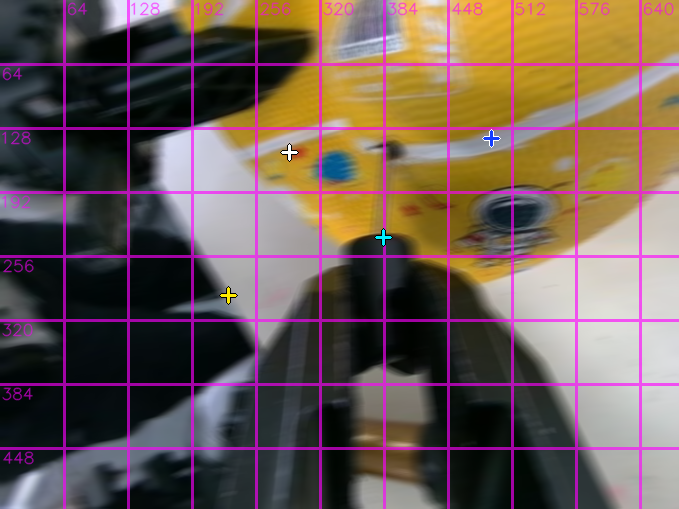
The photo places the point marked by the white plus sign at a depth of 162 millimeters.
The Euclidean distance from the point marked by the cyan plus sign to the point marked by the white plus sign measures 80 millimeters.
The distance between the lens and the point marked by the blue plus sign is 89 millimeters.
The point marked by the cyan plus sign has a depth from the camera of 96 millimeters.
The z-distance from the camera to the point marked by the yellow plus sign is 332 millimeters.
